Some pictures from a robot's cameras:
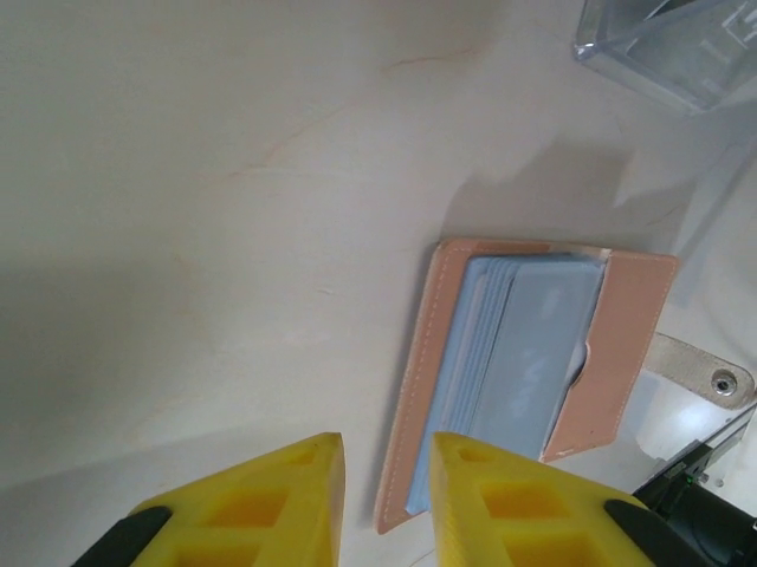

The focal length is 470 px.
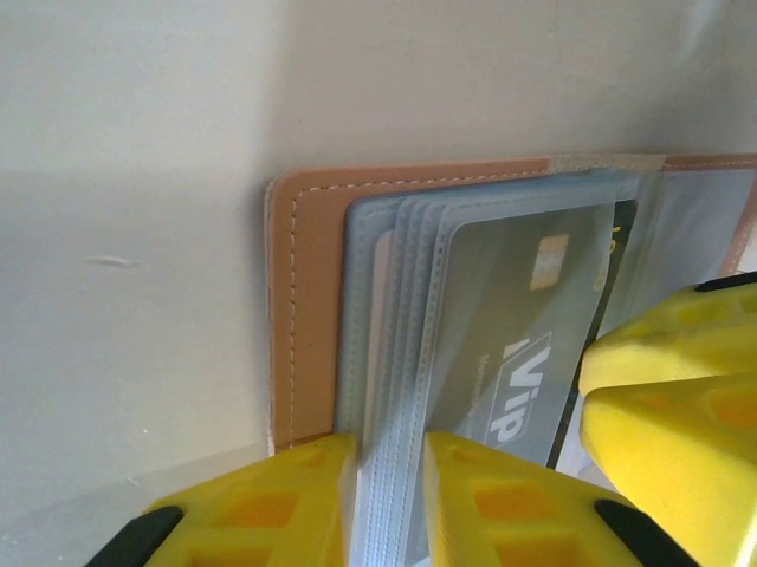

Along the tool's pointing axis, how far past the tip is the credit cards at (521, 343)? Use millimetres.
14mm.
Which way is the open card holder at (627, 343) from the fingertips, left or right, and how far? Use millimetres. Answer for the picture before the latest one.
117mm to the right.
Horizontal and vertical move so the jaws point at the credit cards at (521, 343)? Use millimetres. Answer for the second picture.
28mm to the right and 18mm up.
